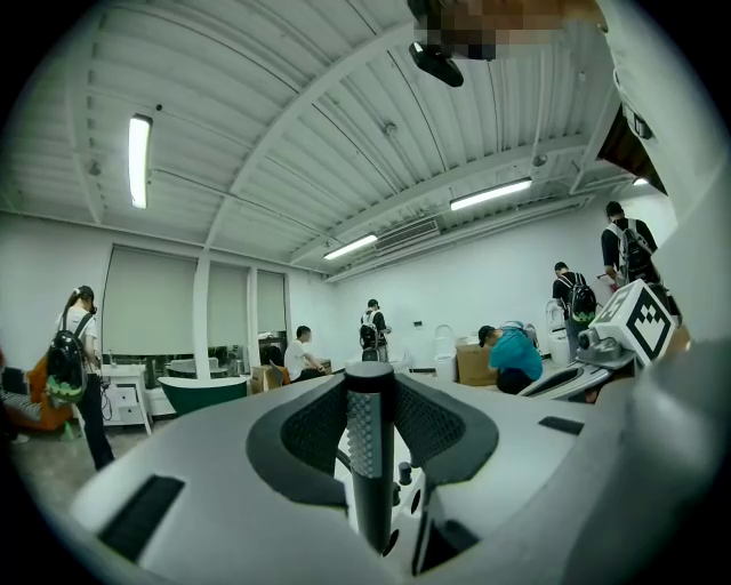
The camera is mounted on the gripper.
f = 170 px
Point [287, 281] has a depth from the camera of 3.52 metres.
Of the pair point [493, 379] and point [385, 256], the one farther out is point [385, 256].
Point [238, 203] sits 1.76 metres from the camera.
